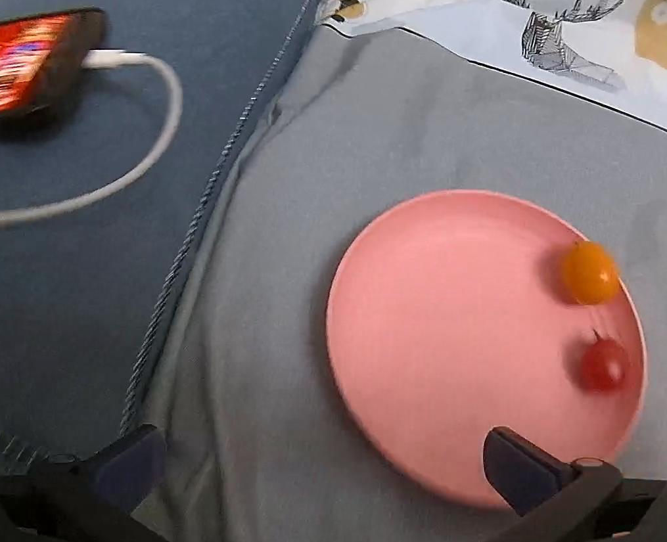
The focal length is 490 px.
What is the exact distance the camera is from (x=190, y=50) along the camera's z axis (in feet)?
0.83

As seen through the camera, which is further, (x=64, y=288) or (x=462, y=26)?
(x=462, y=26)

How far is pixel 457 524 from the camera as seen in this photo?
22.7 centimetres

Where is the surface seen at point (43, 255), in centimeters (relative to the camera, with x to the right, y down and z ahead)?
(-11.1, -0.8, 16.4)

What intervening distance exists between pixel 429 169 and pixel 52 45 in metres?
0.27

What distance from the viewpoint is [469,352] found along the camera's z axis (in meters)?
0.28

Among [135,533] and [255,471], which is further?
[255,471]

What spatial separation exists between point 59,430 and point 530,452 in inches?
6.69

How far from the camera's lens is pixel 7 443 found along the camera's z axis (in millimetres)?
140

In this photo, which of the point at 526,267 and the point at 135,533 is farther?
the point at 526,267

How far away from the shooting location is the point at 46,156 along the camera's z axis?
169mm

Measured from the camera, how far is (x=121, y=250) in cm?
20.5

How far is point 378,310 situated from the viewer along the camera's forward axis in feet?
0.94

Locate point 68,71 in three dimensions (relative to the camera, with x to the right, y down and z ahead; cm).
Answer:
(-10.6, -8.2, 16.5)

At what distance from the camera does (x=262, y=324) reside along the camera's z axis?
0.895 ft

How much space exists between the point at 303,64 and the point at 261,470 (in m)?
0.35

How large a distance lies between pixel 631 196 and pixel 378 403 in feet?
0.95

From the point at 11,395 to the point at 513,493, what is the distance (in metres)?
0.17

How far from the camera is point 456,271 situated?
0.31 meters

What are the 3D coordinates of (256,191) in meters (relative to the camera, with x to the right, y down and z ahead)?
(-0.050, -0.052, 0.315)

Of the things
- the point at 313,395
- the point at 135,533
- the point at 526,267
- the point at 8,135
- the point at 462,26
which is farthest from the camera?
the point at 462,26

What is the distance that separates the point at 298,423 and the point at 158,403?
7.5 cm

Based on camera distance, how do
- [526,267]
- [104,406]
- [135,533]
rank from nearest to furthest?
[135,533], [104,406], [526,267]
